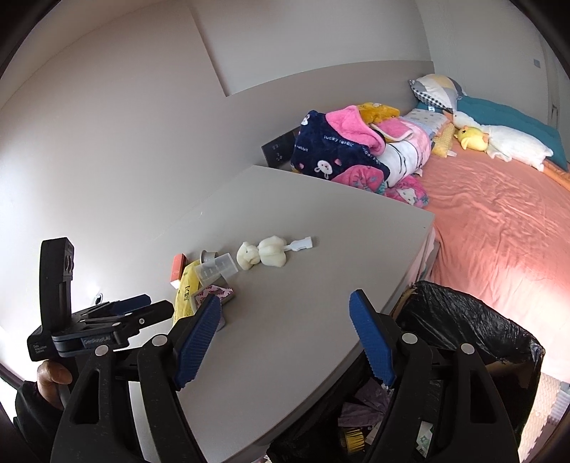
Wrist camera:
For the spot at pixel [226, 334] and the spot at pixel [252, 62], which is farther from the camera?
Answer:
the spot at pixel [252, 62]
How far off is the spot at pixel [226, 334] from the spot at pixel [136, 177]?
Answer:
about 0.405 m
The spot at pixel [337, 103] — depth?
Answer:
about 0.730 m
